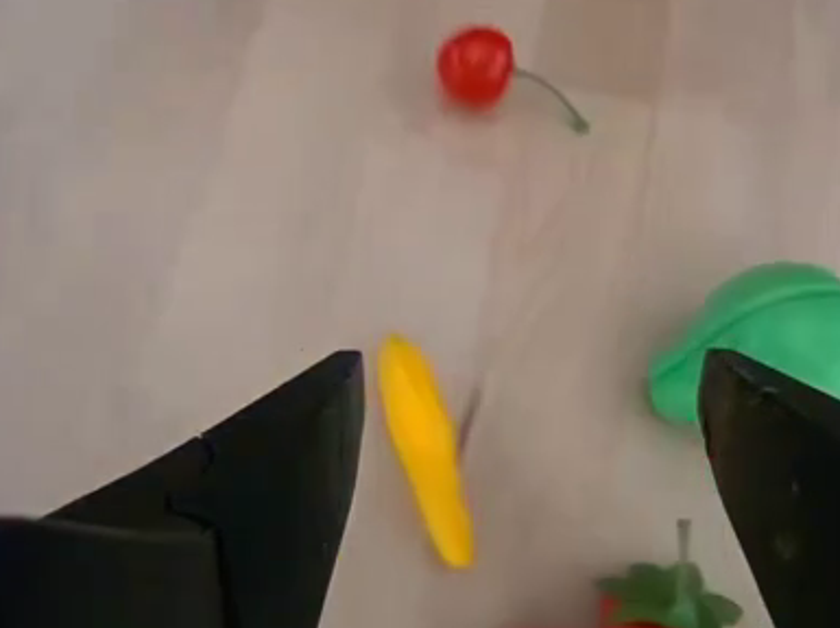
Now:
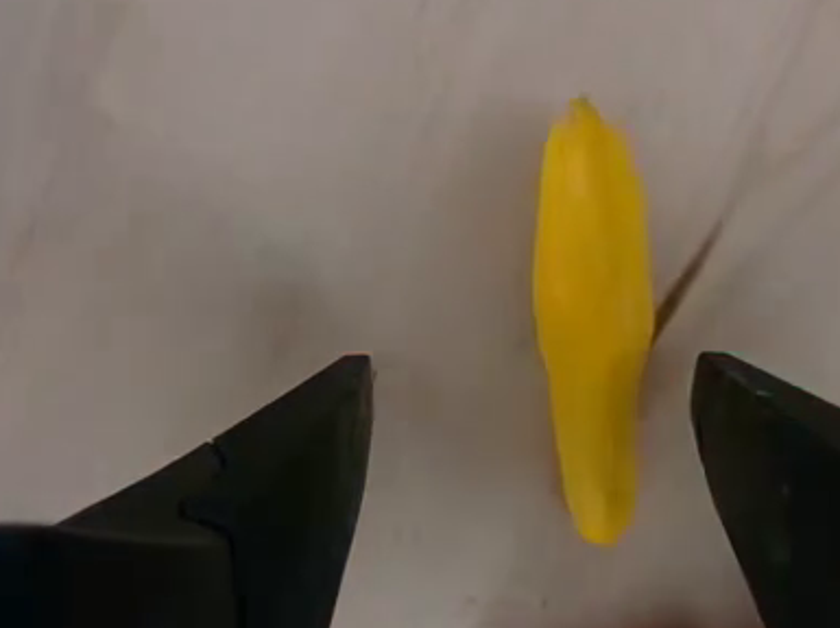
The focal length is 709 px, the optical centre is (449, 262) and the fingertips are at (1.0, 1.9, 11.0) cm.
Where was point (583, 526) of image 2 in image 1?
[448, 555]
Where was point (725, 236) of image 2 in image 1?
[485, 382]
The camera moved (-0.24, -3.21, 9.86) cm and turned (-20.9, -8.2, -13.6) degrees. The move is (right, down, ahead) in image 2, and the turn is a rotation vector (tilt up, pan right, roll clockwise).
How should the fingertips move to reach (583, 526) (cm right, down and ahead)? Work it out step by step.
Same point in image 1: (448, 555)
Lens distortion: small
Without the rotation = (448, 555) rotated by (20.9, 8.2, 13.6) degrees = (512, 288)
Disparity in y = 288 - 526 = -238 px
Pixels from centre = 288 - 262 = 26 px
Depth = (focal length * move down - pixels from centre * move ahead) / disparity = (709 * (-3.21) - 26 * 9.86) / (-238) = (-2275.89 - 256.36) / (-238) = -2532.25 / (-238) = 10.6 cm
Right of the camera = (x - centre x) * depth / focal length = (583 - 449) * 10.6 / 709 = 2.0 cm
Down from the camera = (y - centre y) * depth / focal length = (526 - 262) * 10.6 / 709 = 3.9 cm
Offset = (right, down, depth) - fingertips = (2.0, 3.9, 10.6) - (1.0, 1.9, 11.0) = (1.0, 2.0, -0.4) cm
Between the fingers? no
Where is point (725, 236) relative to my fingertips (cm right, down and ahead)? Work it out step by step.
Same point in image 1: (485, 382)
Lens distortion: small
Without the rotation = (485, 382) rotated by (20.9, 8.2, 13.6) degrees = (590, 140)
Disparity in x = 590 - 725 = -135 px
Pixels from centre = 590 - 449 = 141 px
Depth = (focal length * move right - pixels from centre * move ahead) / disparity = (709 * (-0.24) - 141 * 9.86) / (-135) = (-170.16 - 1390.26) / (-135) = -1560.42 / (-135) = 11.6 cm
Right of the camera = (x - centre x) * depth / focal length = (725 - 449) * 11.6 / 709 = 4.5 cm
Down from the camera = (y - centre y) * depth / focal length = (236 - 262) * 11.6 / 709 = -0.4 cm
Offset = (right, down, depth) - fingertips = (4.5, -0.4, 11.6) - (1.0, 1.9, 11.0) = (3.5, -2.3, 0.6) cm
Between the fingers? no
